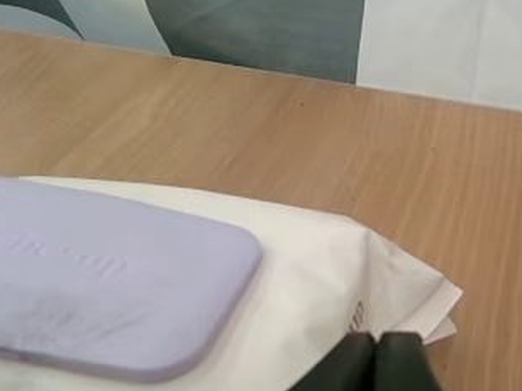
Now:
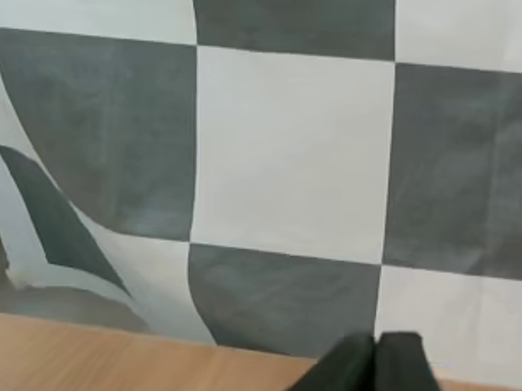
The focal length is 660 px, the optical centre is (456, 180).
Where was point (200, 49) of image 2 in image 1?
out of view
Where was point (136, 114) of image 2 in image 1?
out of view
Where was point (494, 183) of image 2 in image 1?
out of view
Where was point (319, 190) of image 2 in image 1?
out of view
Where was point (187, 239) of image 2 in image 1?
out of view
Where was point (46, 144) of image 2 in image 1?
out of view
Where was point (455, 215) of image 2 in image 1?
out of view
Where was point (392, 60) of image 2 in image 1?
out of view
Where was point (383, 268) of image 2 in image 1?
out of view
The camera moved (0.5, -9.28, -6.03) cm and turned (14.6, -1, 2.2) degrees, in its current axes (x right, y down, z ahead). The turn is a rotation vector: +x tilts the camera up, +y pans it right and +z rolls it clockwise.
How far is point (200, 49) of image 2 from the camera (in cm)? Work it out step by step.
Same point in image 1: out of view, so can't triangulate
Depth ≈ 49.5 cm
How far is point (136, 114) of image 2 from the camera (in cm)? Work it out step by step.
Same point in image 1: out of view, so can't triangulate
Depth ≈ 51.0 cm
